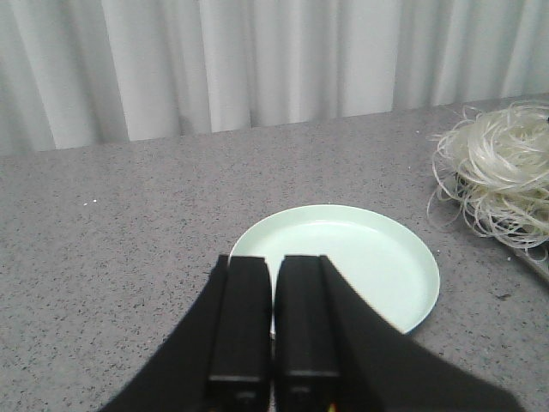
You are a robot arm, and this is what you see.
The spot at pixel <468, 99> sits 77.1 cm from the camera.
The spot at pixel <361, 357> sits 7.0 cm from the camera.
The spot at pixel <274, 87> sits 70.4 cm from the camera.
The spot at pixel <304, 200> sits 50.2 cm from the camera.
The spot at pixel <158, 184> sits 55.4 cm from the camera.
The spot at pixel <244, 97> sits 69.1 cm from the camera.
